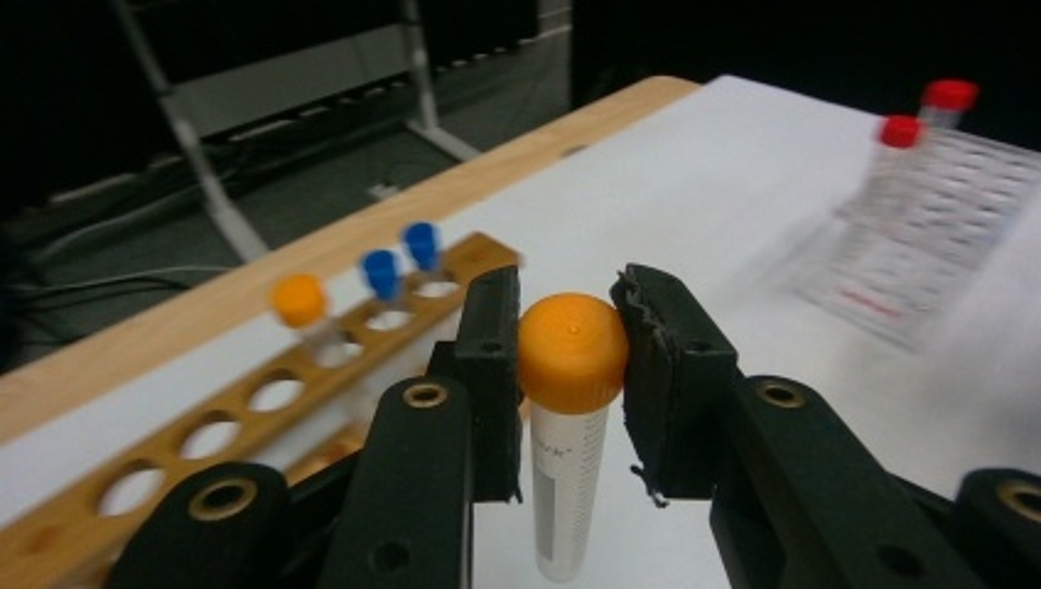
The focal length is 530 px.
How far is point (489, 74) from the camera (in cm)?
234.6
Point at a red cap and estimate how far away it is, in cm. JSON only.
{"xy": [948, 94], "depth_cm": 31.8}
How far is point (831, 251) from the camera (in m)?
0.41
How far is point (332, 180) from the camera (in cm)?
171.5
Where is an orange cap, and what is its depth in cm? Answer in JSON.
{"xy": [573, 354], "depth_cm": 8.8}
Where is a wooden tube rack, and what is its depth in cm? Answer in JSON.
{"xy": [60, 546], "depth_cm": 17.9}
